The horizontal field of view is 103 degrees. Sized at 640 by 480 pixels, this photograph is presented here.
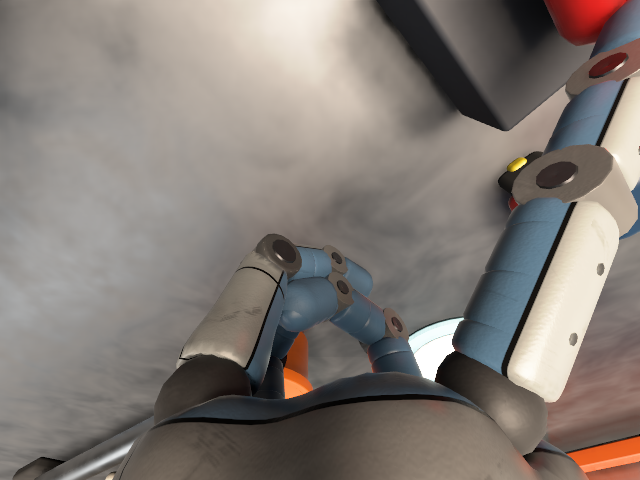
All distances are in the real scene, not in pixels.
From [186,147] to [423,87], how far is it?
0.424ft

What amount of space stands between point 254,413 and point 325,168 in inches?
5.23

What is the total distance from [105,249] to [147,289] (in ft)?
0.143

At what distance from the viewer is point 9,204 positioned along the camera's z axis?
16.0cm

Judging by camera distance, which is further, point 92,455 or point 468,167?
point 92,455

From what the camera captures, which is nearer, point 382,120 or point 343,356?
point 382,120

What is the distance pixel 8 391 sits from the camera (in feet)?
0.994

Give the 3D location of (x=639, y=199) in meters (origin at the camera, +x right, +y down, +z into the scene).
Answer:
(0.146, -0.019, 0.117)

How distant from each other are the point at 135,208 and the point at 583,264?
204 mm

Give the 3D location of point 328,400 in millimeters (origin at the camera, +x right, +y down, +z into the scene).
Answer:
(1, 20, 32)

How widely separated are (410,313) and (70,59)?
0.895ft

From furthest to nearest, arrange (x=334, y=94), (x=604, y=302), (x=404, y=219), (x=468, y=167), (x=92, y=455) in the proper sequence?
(x=92, y=455) → (x=604, y=302) → (x=404, y=219) → (x=468, y=167) → (x=334, y=94)

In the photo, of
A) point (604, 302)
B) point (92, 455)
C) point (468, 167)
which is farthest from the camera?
point (92, 455)

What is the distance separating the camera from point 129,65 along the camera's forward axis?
0.393ft

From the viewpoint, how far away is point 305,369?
0.220 metres

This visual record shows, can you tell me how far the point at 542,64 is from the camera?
0.284ft

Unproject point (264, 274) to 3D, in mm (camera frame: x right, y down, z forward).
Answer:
(-14, 9, 67)

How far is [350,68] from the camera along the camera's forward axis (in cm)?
12.2

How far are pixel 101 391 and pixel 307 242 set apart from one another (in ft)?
1.103

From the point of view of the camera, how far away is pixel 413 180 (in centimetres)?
15.6

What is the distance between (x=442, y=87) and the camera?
0.120 metres

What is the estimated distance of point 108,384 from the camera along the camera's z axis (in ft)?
0.976

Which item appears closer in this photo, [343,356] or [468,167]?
[468,167]
